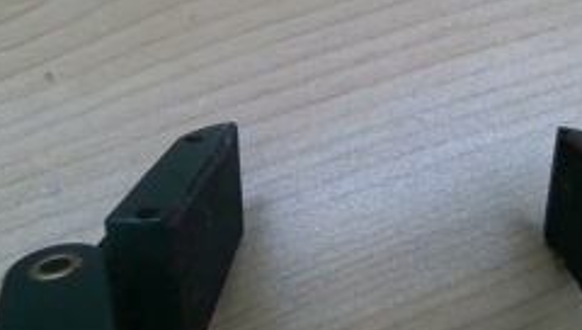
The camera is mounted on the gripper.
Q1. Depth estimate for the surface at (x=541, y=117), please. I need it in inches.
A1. 6.5

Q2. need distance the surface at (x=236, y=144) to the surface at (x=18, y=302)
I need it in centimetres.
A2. 5.6

